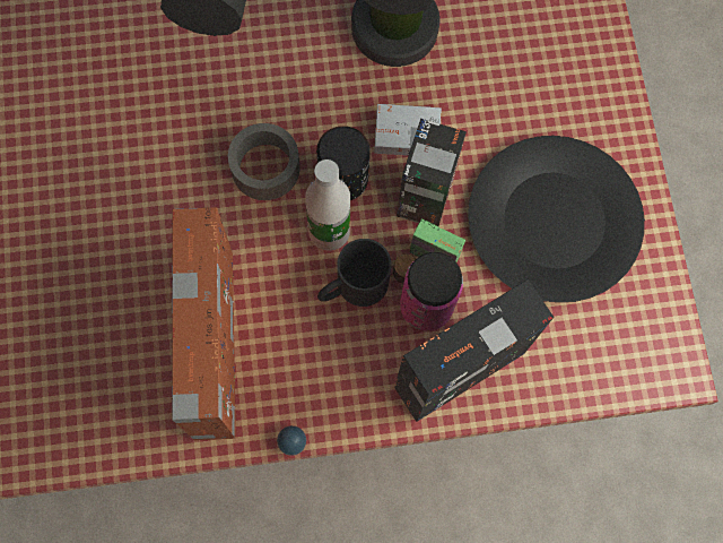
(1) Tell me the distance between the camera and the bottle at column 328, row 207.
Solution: 1.34 m
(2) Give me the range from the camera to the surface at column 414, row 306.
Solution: 1.36 m
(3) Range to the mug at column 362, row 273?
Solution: 1.48 m
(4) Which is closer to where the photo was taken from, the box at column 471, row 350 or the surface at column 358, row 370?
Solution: the box at column 471, row 350
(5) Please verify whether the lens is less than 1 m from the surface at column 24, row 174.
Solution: no
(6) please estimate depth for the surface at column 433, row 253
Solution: 1.34 m
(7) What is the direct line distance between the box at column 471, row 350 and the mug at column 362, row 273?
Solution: 0.29 m
